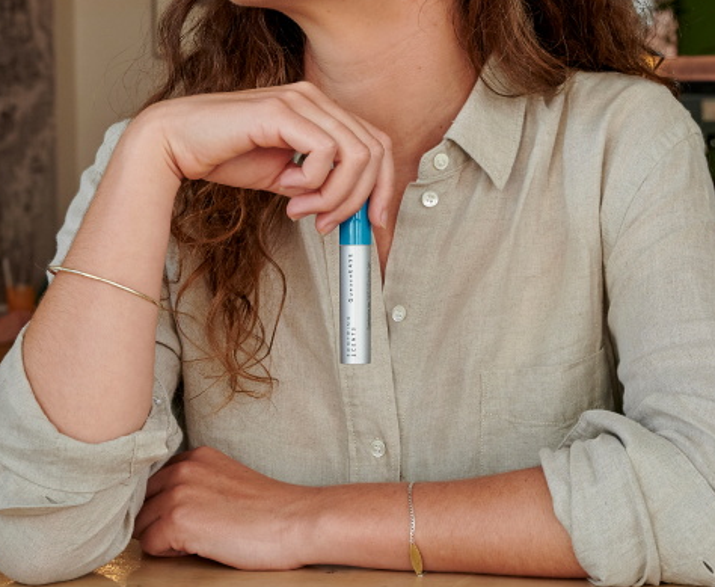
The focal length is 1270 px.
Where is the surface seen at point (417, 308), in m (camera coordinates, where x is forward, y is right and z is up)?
(1.36, 0.06, -0.02)

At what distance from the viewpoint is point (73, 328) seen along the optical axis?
1.14 meters

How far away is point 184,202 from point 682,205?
1.79 feet

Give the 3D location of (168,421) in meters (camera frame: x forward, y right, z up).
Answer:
(1.24, -0.18, -0.12)

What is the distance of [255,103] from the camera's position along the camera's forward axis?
1164 millimetres

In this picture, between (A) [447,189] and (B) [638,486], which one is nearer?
(B) [638,486]

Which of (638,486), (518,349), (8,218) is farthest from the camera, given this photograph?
(8,218)

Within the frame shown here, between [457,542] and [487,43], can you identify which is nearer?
[457,542]

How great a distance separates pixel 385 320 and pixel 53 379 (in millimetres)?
371

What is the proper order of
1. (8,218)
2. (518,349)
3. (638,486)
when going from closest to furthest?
(638,486) < (518,349) < (8,218)

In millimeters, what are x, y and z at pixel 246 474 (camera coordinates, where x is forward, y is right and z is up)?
(1241, -108, -176)

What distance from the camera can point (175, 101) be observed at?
1.22 m

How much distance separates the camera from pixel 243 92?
3.92 ft

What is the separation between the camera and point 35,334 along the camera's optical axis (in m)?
1.16

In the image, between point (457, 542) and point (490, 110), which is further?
point (490, 110)

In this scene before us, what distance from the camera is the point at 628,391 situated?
1200mm

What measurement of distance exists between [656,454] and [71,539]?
513 mm

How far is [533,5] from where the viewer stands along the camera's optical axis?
59.6 inches

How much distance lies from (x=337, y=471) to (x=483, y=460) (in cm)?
16

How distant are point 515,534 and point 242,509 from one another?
10.1 inches

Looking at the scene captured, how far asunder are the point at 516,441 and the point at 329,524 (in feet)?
0.98

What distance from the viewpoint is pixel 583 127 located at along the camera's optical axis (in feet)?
4.45

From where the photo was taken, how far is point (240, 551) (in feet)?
3.72
